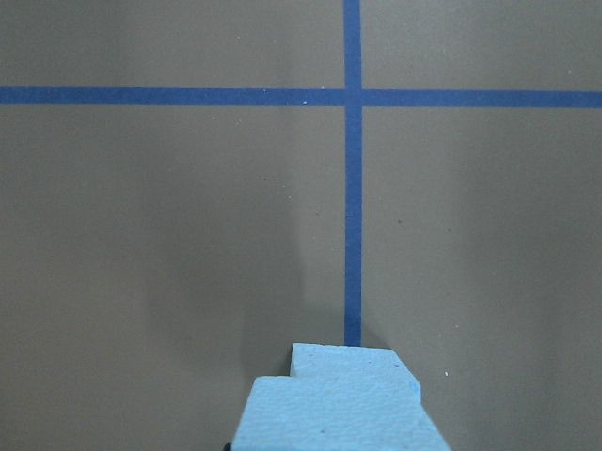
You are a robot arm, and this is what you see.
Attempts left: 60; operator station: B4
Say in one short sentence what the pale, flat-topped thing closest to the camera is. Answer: It is a light blue block.
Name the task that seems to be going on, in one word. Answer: Stacking
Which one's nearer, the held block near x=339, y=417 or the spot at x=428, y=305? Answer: held block near x=339, y=417
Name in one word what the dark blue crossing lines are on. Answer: Surface
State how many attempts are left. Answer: 60 attempts
